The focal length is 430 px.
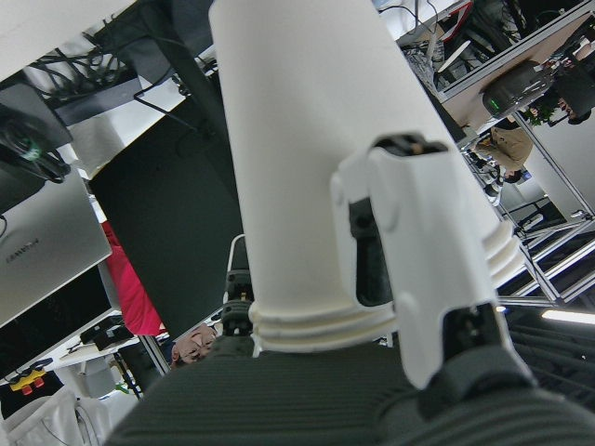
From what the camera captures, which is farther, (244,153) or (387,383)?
(244,153)

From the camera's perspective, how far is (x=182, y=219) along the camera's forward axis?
67.6 cm

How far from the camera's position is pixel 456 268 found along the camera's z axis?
86 mm

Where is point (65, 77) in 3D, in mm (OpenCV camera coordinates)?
(-339, -216, 626)

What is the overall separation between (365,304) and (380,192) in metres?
0.043

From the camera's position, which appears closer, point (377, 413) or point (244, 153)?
point (377, 413)

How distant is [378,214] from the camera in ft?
0.327

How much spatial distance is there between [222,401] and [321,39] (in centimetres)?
13.8

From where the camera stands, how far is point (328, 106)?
156 mm

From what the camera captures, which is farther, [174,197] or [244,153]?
[174,197]

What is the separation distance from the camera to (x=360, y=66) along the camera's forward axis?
6.56 inches

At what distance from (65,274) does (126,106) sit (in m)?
0.323

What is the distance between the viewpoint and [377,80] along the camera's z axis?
16.7cm

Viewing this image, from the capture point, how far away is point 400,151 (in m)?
0.102

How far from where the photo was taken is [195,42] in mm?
692

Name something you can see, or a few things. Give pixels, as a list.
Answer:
- white cup [325,176]

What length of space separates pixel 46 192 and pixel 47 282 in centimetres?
18.1

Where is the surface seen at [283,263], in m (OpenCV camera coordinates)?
(-0.005, 0.013, 0.145)
